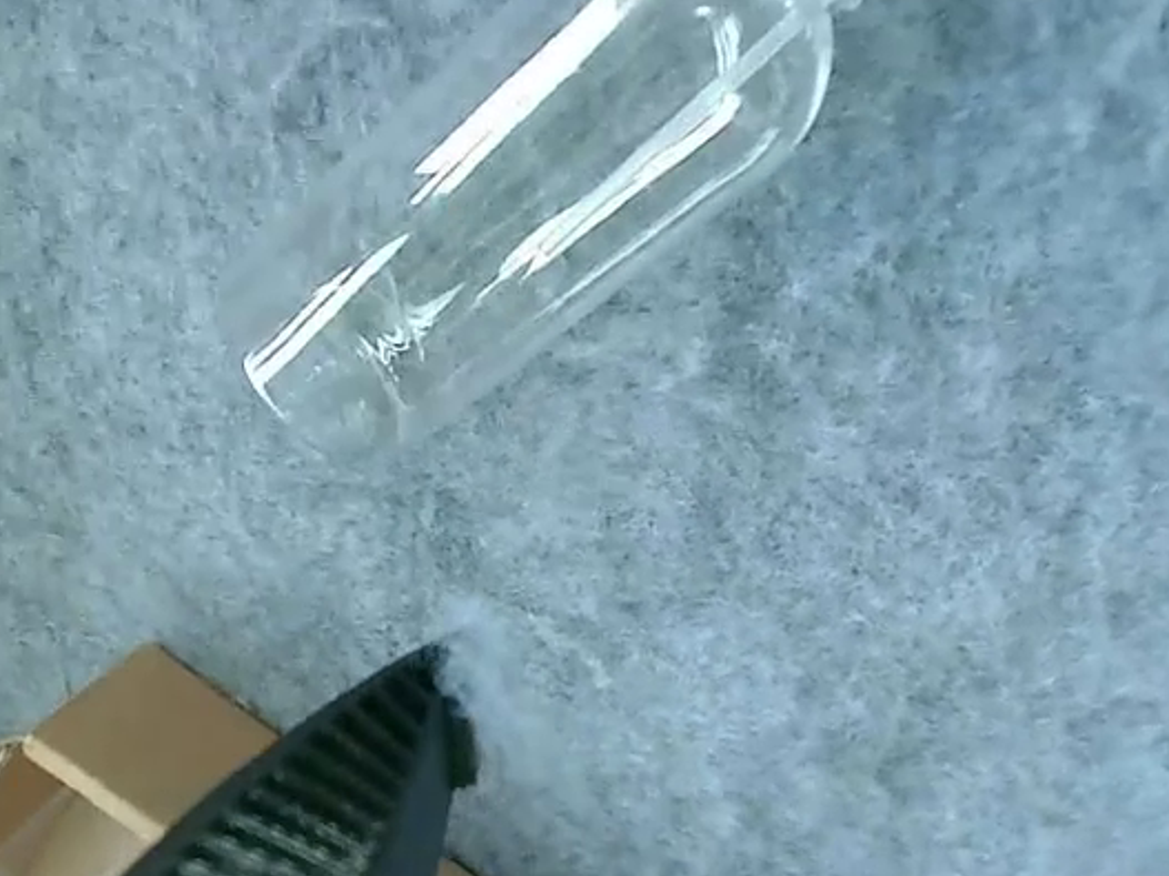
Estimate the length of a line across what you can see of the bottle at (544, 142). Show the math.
Physical size: about 4.7 cm
Edge pixels: (467, 43), (642, 267)
Size in pixels = sqrt((642 - 467)^2 + (267 - 43)^2) = 284 px
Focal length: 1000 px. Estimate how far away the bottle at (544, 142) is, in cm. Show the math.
Distance = focal length * physical size / size in pixels = 1000 * 4.7 / 284 = 16.5 cm
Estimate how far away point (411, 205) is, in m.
0.177
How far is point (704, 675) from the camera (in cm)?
19.6
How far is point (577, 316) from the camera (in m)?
0.177
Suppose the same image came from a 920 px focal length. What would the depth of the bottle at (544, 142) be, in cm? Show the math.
Distance = focal length * physical size / size in pixels = 920 * 4.7 / 284 = 15.2 cm
